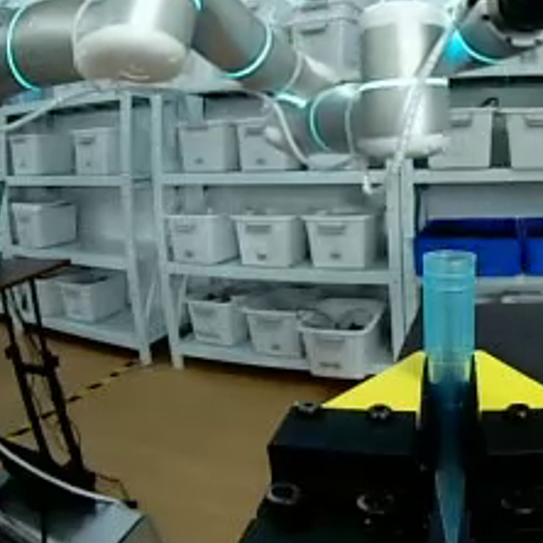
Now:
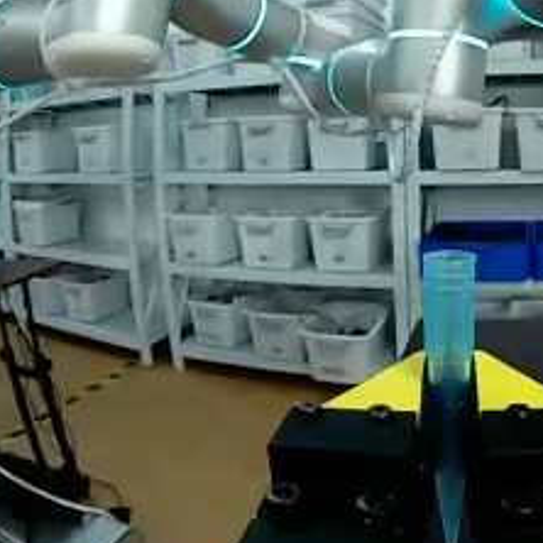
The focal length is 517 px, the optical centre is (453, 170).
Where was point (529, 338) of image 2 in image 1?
[521, 323]
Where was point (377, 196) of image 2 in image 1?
[372, 195]
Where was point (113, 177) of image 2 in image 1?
[112, 178]
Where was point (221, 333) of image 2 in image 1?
[219, 331]
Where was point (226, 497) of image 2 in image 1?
[229, 490]
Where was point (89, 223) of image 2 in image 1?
[86, 225]
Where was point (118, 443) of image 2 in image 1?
[121, 440]
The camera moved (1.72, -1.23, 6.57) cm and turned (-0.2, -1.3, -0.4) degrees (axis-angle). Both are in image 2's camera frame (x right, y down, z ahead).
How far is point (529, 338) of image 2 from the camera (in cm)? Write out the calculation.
Match in image 1: (521, 323)
Lens distortion: too large to triangulate
Estimated depth ~ 74.3 cm
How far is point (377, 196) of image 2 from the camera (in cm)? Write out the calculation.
Match in image 1: (372, 195)
Lens distortion: small
With the camera's turn undone = (372, 195) rotated by (0.2, 1.3, 0.4) degrees = (384, 193)
Parallax in x = 384 - 377 = 7 px, too small to triangulate
Estimated depth ~ 248.7 cm
